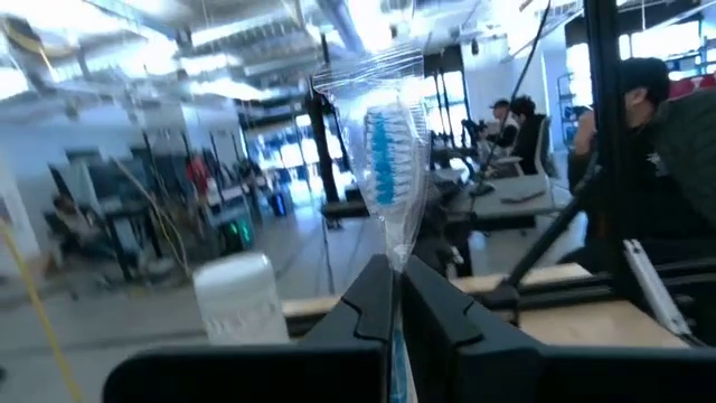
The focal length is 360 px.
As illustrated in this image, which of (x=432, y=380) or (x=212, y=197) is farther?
(x=212, y=197)

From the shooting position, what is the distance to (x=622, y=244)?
1.985 ft

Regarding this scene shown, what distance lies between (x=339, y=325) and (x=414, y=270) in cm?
3.3

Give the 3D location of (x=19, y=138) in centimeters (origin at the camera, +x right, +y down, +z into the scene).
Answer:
(-378.2, -73.9, 397.8)

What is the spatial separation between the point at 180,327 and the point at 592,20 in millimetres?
3203

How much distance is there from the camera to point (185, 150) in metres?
4.658

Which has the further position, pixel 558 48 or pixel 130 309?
pixel 558 48

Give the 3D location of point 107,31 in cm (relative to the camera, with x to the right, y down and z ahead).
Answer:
(-274.4, -187.8, 389.1)

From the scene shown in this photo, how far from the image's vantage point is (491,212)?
43.44 inches

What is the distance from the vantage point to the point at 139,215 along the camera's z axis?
4294 mm

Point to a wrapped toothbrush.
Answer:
(386, 140)

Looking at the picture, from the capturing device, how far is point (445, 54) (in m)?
4.320

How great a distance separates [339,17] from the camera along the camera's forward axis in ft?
12.392

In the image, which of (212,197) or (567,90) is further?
(212,197)

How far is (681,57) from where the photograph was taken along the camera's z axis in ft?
13.039

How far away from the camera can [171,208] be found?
14.638ft

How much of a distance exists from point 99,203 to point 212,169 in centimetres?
131.3

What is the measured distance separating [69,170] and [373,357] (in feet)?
17.035
